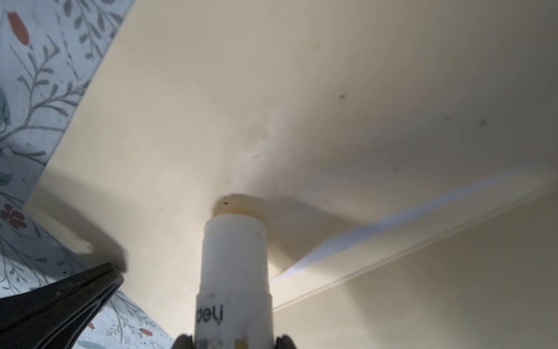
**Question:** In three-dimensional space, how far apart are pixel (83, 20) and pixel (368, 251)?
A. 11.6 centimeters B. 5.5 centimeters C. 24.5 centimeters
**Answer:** A. 11.6 centimeters

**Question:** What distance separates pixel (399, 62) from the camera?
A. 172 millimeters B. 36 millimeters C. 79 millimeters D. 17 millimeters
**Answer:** C. 79 millimeters

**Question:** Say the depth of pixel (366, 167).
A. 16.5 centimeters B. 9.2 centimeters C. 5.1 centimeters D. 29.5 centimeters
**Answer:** B. 9.2 centimeters

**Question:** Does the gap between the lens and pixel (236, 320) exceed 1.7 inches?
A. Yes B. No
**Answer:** A. Yes

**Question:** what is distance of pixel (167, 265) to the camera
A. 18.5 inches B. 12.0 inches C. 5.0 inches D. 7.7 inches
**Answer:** C. 5.0 inches

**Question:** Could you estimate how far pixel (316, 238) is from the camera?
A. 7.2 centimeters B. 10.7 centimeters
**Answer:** B. 10.7 centimeters

